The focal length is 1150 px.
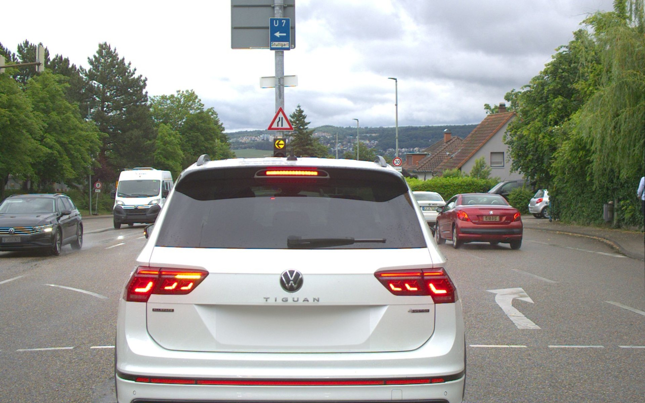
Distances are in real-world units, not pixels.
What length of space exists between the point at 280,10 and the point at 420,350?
30.9m

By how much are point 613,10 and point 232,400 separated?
3717cm

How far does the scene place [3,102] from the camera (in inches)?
2483

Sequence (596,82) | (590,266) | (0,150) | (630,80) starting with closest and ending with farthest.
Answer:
(590,266) < (630,80) < (596,82) < (0,150)

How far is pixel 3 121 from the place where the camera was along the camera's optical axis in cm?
6442

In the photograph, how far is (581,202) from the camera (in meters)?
45.9

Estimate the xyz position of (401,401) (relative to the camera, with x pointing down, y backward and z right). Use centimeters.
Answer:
(93, -531, 37)

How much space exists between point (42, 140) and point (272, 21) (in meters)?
43.1

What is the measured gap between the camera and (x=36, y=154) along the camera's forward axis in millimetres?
68327

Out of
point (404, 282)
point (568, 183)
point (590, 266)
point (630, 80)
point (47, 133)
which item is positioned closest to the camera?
point (404, 282)

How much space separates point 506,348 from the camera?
35.4 feet

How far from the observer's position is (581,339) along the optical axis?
11.7m

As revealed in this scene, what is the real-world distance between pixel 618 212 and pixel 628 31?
8367mm

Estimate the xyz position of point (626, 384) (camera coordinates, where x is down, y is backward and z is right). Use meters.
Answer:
(1.46, -9.10, 2.41)

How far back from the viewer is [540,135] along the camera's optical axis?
47915mm

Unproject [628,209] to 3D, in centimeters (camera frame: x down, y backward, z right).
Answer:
(42, -4043, 1080)

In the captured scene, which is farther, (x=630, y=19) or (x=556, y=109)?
(x=556, y=109)

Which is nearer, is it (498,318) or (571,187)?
(498,318)

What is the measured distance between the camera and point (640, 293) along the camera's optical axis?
1677 cm

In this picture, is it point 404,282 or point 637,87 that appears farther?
point 637,87

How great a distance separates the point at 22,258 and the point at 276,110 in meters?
11.6

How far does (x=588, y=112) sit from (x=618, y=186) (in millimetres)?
3018

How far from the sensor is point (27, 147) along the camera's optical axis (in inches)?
2687
